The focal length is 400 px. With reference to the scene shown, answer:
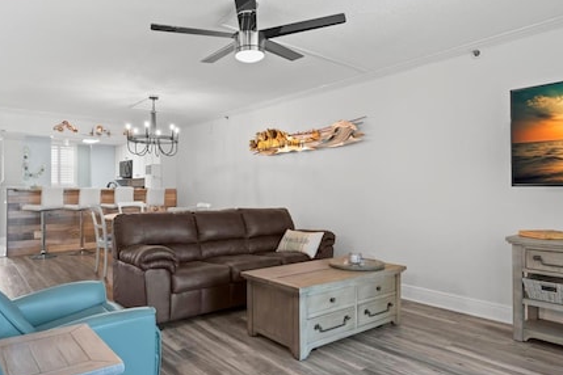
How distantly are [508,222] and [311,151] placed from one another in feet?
8.76

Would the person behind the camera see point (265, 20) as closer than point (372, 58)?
Yes

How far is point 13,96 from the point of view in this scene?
5834mm

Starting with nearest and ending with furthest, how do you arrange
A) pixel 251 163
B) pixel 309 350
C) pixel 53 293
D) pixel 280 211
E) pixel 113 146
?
1. pixel 53 293
2. pixel 309 350
3. pixel 280 211
4. pixel 251 163
5. pixel 113 146

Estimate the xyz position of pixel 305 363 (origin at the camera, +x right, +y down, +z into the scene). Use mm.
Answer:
(160, 1238, 2841)

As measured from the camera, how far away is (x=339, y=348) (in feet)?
10.3

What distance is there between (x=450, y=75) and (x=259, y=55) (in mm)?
2311

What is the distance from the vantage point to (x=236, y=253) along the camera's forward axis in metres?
4.64

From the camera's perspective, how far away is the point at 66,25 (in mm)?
3381

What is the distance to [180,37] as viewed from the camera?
372cm

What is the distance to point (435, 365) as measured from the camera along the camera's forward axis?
2.85 m

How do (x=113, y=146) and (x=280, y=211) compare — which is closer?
(x=280, y=211)

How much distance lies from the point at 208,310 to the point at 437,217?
8.34ft

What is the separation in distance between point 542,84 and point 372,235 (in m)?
2.29

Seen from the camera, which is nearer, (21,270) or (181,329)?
(181,329)

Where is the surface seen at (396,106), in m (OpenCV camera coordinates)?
(1.32, -0.93, 4.74)

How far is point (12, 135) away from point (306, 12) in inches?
256

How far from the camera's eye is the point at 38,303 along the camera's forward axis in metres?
2.18

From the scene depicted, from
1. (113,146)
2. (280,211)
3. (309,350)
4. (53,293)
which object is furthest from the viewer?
(113,146)

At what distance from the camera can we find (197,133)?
8.10m

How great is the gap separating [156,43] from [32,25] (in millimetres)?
1056

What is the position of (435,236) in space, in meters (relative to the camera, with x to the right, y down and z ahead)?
(1.61, 0.52, 4.35)

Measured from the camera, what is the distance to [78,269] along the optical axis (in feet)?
19.2
